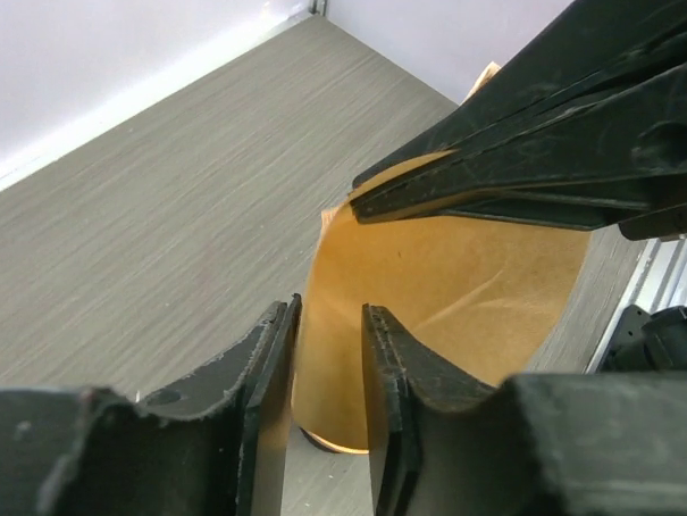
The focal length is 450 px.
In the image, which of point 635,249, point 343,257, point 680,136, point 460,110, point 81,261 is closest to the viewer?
point 680,136

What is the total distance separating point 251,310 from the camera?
1.733ft

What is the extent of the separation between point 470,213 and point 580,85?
0.051 metres

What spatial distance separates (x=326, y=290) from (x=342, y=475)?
0.377 m

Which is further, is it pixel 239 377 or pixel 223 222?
pixel 223 222

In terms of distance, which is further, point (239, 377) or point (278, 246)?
point (278, 246)

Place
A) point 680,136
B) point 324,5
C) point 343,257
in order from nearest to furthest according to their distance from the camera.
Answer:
point 680,136 < point 343,257 < point 324,5

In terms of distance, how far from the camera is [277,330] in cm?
11.5

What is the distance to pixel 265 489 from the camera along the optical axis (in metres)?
0.080

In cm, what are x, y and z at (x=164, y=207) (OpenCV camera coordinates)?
(-23.5, -6.6, 57.9)

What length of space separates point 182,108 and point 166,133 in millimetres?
57

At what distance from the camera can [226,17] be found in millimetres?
715

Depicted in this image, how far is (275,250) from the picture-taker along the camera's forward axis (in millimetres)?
575

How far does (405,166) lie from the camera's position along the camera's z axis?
0.119 meters

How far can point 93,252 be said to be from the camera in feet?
1.742

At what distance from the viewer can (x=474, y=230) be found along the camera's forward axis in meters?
0.145

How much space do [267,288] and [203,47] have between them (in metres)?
0.434

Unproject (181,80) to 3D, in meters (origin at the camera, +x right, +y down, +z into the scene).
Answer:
(-0.256, -0.280, 0.697)

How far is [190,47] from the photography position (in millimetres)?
692

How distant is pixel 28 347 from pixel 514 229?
51.6cm

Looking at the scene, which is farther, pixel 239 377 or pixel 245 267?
pixel 245 267

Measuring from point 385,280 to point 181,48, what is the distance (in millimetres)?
680

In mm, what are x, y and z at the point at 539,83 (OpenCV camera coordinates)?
(42, -37, 95)
